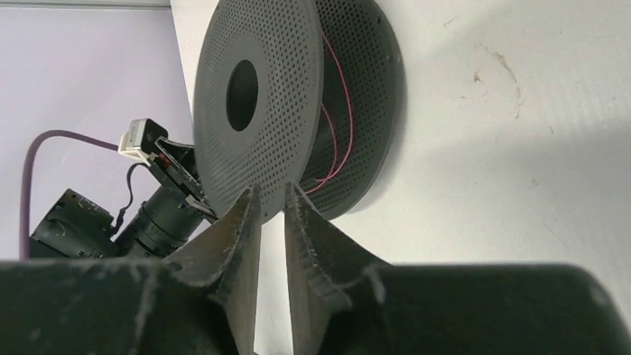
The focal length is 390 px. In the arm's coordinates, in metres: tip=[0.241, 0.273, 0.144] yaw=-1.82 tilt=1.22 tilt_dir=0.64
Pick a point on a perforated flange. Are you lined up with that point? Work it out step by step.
Perforated flange: pixel (260, 62)
Going straight down, the gripper lands at: (492, 144)
Gap right in the picture ≈ -0.133 m
Gap up in the picture ≈ 0.038 m
Picture right, in the arm's axes = (cos(yaw), sin(yaw)) = (cos(-1.82), sin(-1.82)) = (-0.247, -0.969)
Picture up, in the arm's axes = (-sin(yaw), cos(yaw)) = (0.969, -0.247)
Move = gap right × picture right + gap up × picture up = -0.133 × (-0.247, -0.969) + 0.038 × (0.969, -0.247) = (0.070, 0.119) m
Target = tip + move = (0.241, 0.273) + (0.070, 0.119) = (0.311, 0.392) m
Length of the move = √(0.070² + 0.119²) = 0.138 m
Lined up (within 0.02 m)? 0.138 ≥ 0.02, so no
